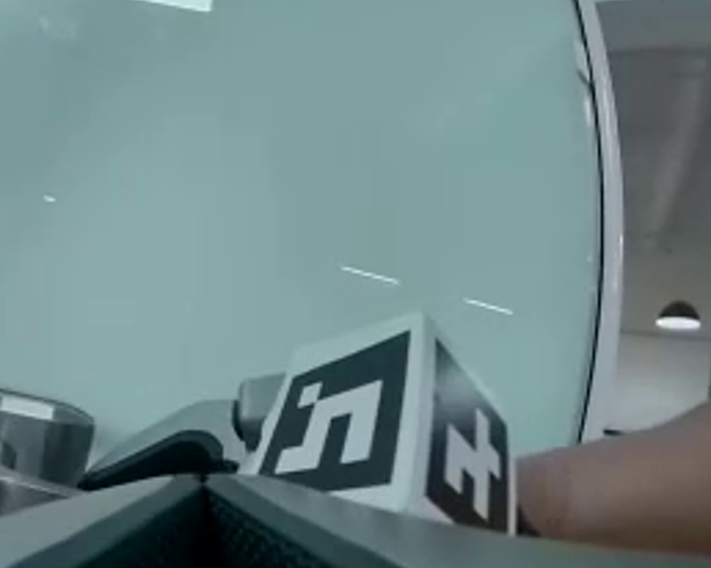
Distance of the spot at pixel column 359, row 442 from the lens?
10.3 cm
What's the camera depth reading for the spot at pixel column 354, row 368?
12.8 cm
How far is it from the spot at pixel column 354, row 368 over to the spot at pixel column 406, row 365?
2.0 cm
